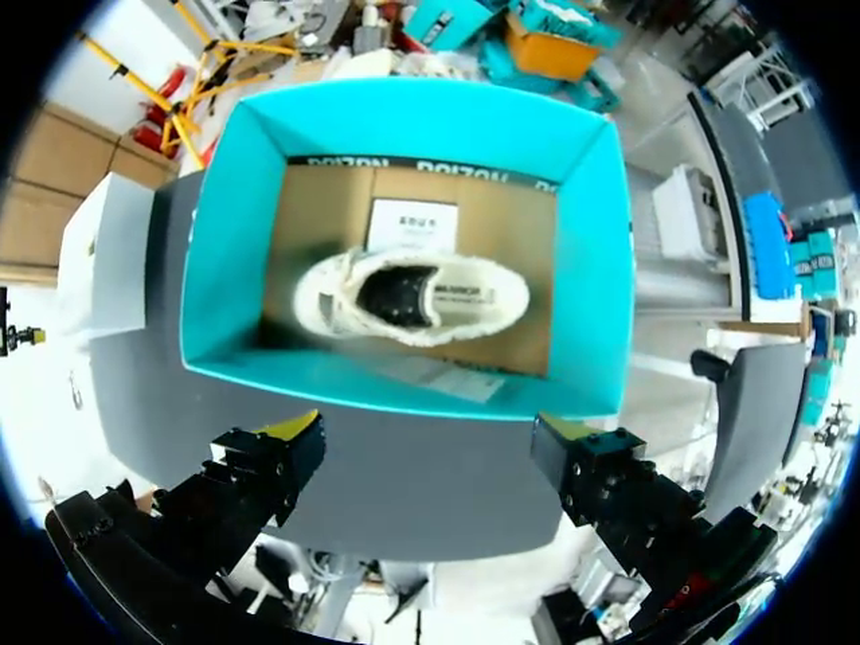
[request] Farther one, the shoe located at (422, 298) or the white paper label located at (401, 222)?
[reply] The white paper label is farther.
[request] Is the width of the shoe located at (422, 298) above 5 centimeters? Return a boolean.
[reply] True
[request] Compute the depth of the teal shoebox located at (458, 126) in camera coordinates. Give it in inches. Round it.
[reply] Its depth is about 10 inches.
